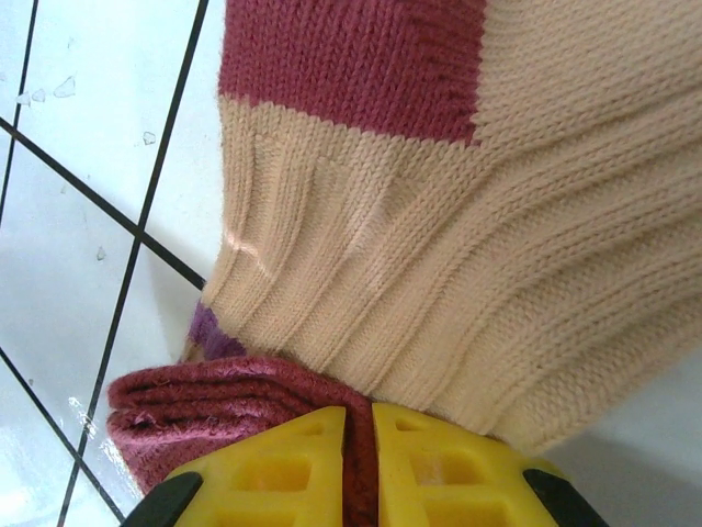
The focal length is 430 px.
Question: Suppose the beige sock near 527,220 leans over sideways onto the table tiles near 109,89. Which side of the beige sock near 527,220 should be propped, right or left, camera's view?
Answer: left

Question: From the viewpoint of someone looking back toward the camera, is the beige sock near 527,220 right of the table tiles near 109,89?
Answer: no

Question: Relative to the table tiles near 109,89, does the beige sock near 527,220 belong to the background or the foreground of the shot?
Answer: the foreground

